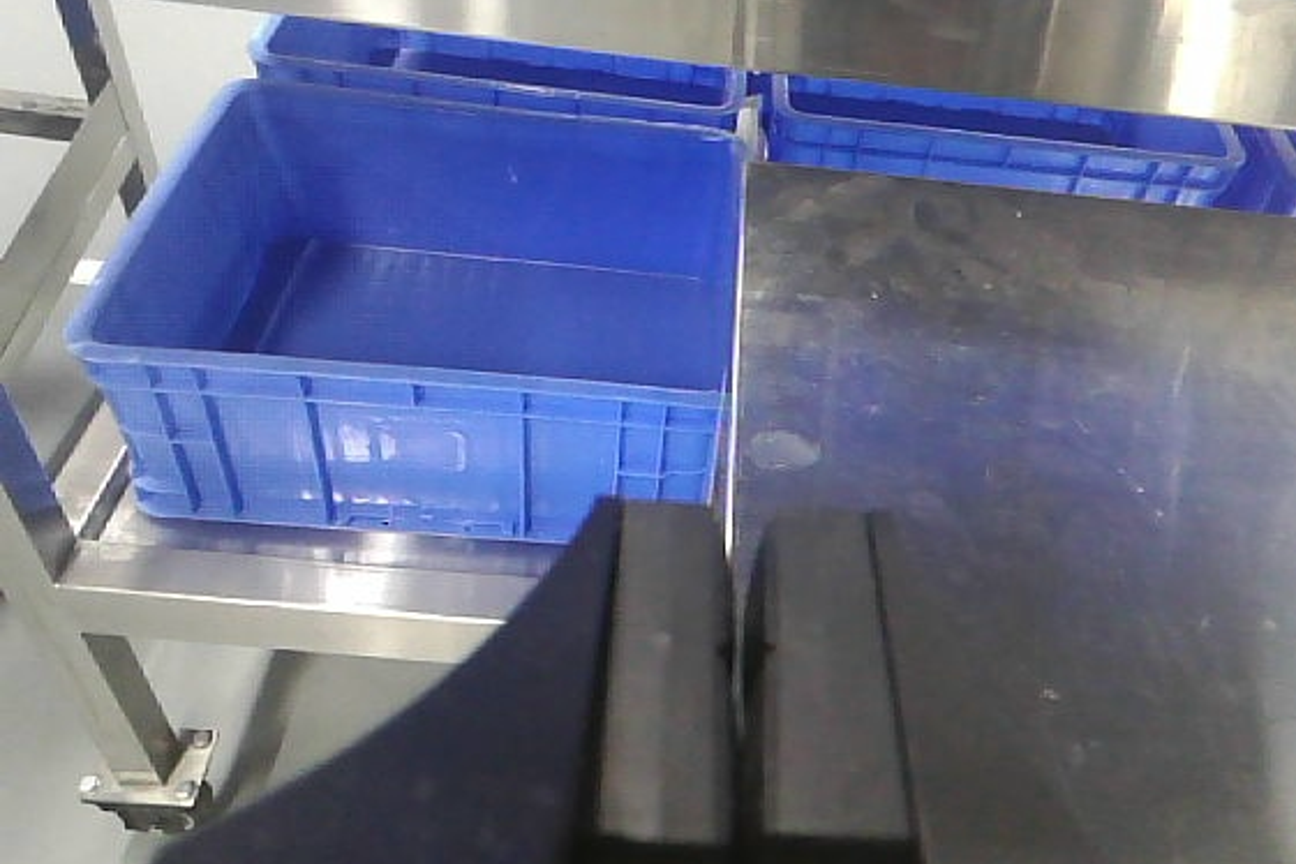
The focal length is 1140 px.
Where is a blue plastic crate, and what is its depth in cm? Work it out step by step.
Pixel: (828, 123)
Edge pixels: (768, 116), (1237, 168)
Apparent span = √((1237 - 768)² + (168 - 116)²) = 472 px
Physical span ≈ 40.3 cm
Distance = focal length · physical span / apparent span = 1140 · 40.3 / 472 = 97.3 cm
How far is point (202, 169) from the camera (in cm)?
86.6
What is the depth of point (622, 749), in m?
0.084
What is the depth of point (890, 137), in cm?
100.1
